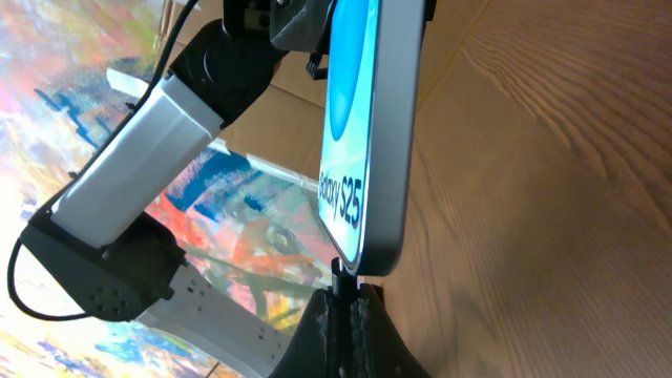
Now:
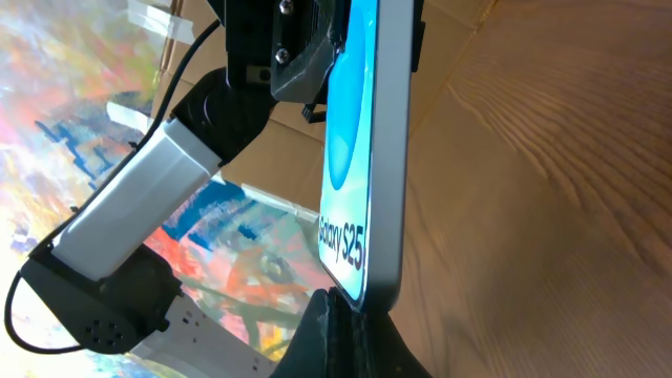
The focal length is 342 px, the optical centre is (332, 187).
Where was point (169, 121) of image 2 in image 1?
[167, 78]
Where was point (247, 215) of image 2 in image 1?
[252, 186]
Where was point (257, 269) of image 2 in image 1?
[264, 240]
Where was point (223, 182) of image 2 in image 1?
[228, 152]
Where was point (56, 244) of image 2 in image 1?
[55, 210]
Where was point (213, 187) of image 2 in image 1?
[218, 157]
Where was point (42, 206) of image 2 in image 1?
[48, 176]
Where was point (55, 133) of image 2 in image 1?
[55, 102]
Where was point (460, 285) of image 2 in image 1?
[471, 258]
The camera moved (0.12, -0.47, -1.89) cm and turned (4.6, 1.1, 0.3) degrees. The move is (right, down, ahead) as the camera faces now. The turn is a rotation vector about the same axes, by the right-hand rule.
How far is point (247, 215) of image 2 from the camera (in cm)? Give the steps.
Same point in image 1: (252, 186)
Lens distortion: small
With the camera's turn undone = (252, 186) rotated by (-4.6, -1.1, -0.3) degrees = (245, 214)
Parallax in x = 245 − 247 = -2 px, too small to triangulate
Estimated depth ≈ 99.1 cm
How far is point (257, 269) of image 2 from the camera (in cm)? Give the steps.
Same point in image 1: (264, 240)
Lens distortion: small
With the camera's turn undone = (264, 240) rotated by (-4.6, -1.1, -0.3) degrees = (256, 269)
Parallax in x = 256 − 257 = -1 px, too small to triangulate
Estimated depth ≈ 109.0 cm
